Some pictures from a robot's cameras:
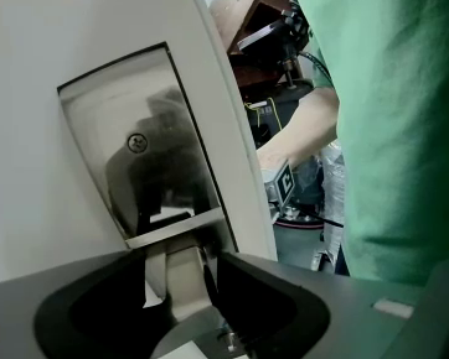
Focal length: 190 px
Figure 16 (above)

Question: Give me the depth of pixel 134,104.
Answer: Estimated at 7.6 cm.

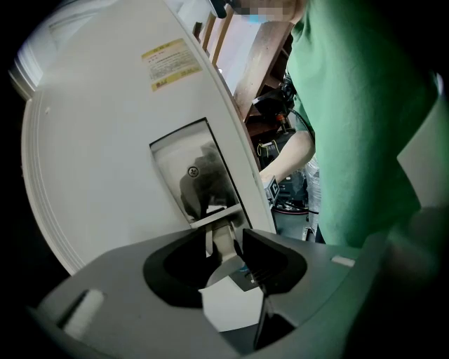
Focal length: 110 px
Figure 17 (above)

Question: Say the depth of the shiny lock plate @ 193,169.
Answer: 8.8 cm from the camera.

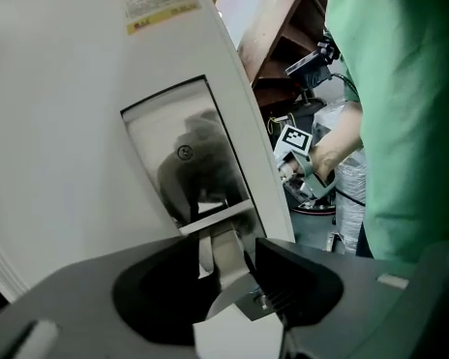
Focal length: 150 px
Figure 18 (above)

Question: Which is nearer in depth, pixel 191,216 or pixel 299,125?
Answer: Pixel 191,216 is nearer the lens.

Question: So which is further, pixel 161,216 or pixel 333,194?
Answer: Pixel 333,194 is further away.

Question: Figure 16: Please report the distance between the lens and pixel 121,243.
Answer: 8.7 cm, roughly.

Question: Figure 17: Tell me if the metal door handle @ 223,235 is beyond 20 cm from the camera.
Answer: No.

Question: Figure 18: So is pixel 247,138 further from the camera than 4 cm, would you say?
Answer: Yes.

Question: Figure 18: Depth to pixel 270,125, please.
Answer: Estimated at 122.0 cm.

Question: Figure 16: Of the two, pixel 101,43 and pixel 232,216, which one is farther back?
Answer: Pixel 232,216 is further.

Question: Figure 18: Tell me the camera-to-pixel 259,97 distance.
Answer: Pixel 259,97 sits about 108.3 cm away.

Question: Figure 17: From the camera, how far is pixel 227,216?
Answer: About 9.4 cm from the camera.

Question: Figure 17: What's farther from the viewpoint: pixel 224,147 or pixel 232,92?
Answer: It's pixel 232,92.

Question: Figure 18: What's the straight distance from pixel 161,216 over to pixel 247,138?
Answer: 7.8 cm

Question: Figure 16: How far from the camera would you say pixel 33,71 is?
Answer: It's about 5.2 cm away.

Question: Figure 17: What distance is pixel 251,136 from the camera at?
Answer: Approximately 115.8 cm.

